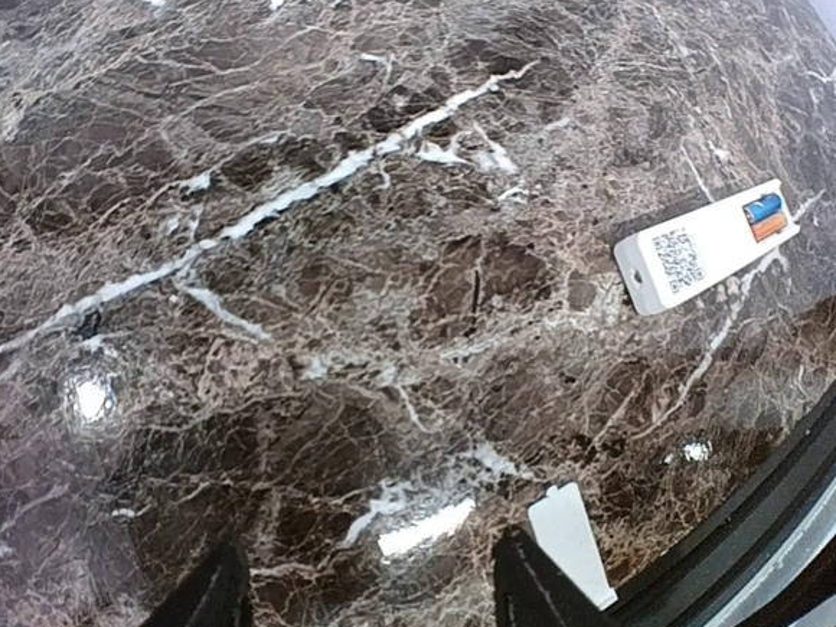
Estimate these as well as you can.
how far left-right is the orange battery at [776, 222] relative to the hand
Report lengths in cm. A rough figure will do.
Answer:
right: 23 centimeters
